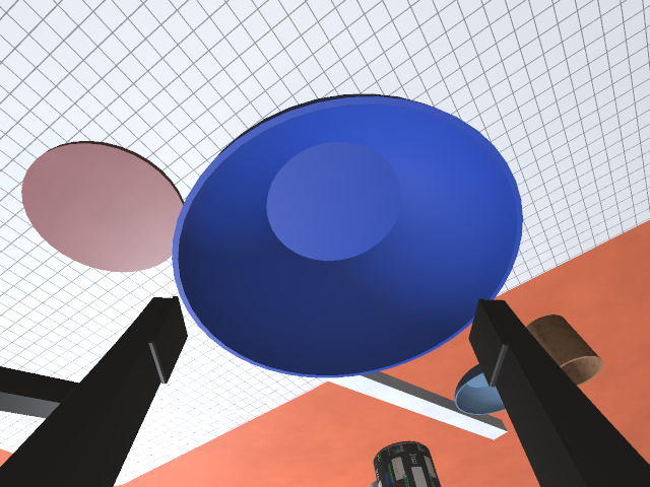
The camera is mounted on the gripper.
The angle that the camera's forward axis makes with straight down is 36 degrees.
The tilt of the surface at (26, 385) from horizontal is 90 degrees.
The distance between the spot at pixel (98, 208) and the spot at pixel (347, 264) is 6.7 inches.
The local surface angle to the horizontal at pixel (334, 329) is 60 degrees.
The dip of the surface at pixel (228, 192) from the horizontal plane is 55 degrees.
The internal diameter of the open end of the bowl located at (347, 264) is 6.9 inches.
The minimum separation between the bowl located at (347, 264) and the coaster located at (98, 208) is 1.6 inches.
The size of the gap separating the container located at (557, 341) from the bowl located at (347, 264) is 6.0 inches.
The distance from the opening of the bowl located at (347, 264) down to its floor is 2.7 inches.
